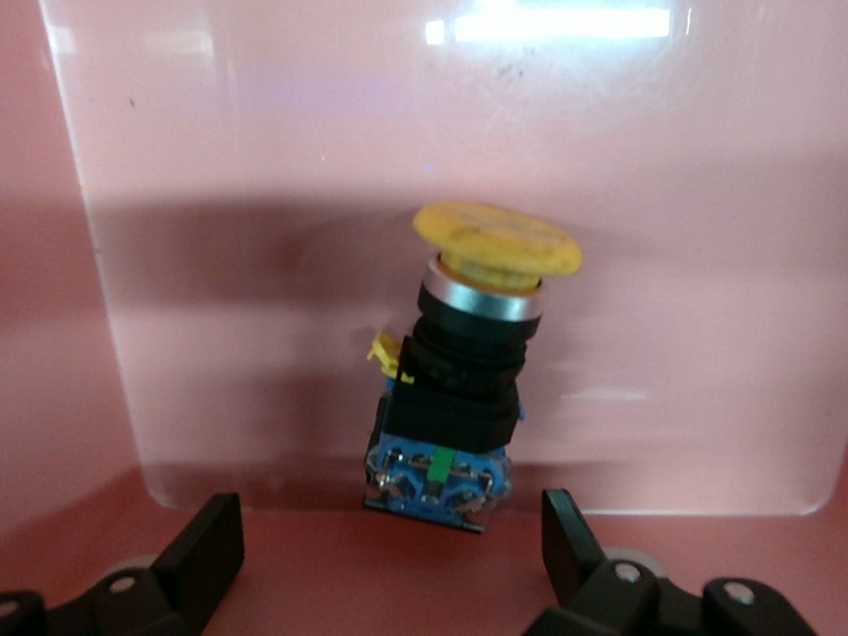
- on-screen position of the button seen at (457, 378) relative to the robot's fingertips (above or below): above
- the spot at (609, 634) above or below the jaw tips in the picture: below
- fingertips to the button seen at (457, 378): right 0.7 inches, up 2.0 inches and back 1.5 inches
